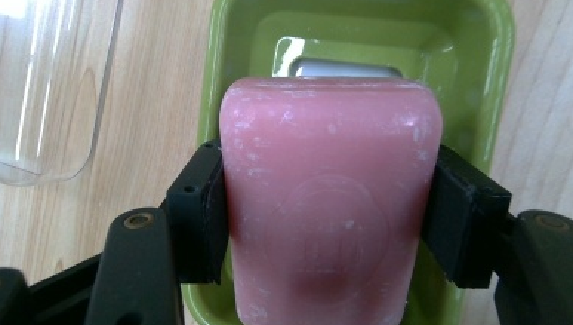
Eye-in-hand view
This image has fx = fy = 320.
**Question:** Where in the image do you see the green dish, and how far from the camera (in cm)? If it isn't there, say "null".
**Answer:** (359, 24), 11 centimetres

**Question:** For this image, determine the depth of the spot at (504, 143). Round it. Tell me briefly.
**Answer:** 12 centimetres, roughly.

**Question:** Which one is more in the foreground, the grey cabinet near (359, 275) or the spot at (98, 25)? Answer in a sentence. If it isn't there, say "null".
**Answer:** null

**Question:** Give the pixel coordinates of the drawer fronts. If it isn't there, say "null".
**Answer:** null

